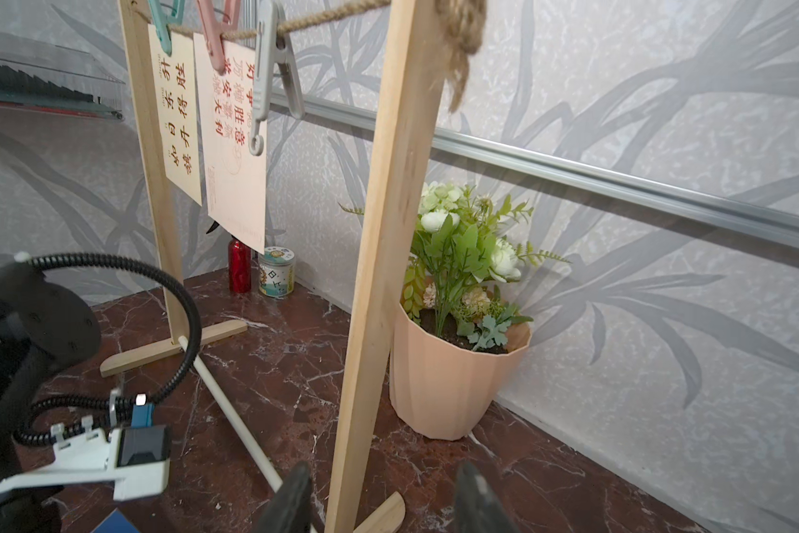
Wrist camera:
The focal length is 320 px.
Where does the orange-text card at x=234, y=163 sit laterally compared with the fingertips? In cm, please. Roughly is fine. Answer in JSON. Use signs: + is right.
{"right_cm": -12}
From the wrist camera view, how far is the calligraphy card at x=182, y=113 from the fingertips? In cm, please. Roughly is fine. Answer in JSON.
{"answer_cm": 36}
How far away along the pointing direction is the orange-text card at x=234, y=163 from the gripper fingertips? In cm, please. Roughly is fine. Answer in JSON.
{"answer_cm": 22}
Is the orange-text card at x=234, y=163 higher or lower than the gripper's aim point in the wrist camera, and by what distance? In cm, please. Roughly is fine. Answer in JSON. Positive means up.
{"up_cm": 5}
